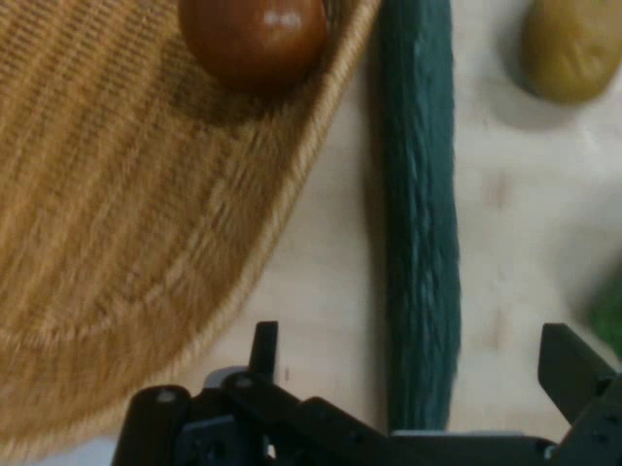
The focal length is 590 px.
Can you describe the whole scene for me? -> A robot gripper is held over a pale wooden surface with a woven basket on the left and a long dark green cucumber beside it. A shiny reddish-brown round item sits in the basket, and a yellowish-brown rounded item lies on the surface at the upper right. Part of something green shows at the right edge.
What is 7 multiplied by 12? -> 7 multiplied by 12 is 84.
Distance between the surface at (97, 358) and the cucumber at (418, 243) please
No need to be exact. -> 16 cm
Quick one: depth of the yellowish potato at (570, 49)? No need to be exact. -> 28 cm
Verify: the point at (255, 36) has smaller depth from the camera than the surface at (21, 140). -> yep
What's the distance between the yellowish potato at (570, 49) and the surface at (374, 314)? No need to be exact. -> 16 cm
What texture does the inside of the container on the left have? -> It has a ribbed, woven texture.
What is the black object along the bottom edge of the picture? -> It is the robot's gripper, with a finger on each side.
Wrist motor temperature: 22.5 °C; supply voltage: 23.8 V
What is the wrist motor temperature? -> 22.5 °C
